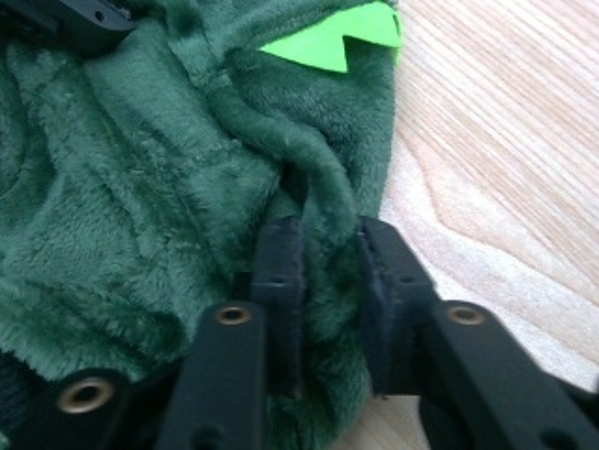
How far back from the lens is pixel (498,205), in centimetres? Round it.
about 12 centimetres

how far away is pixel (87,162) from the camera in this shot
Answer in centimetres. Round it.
about 10 centimetres

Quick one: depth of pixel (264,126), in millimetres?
about 98 millimetres

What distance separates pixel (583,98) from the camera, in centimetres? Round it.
about 12 centimetres

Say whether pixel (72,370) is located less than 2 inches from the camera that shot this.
no

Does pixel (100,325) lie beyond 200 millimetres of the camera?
no

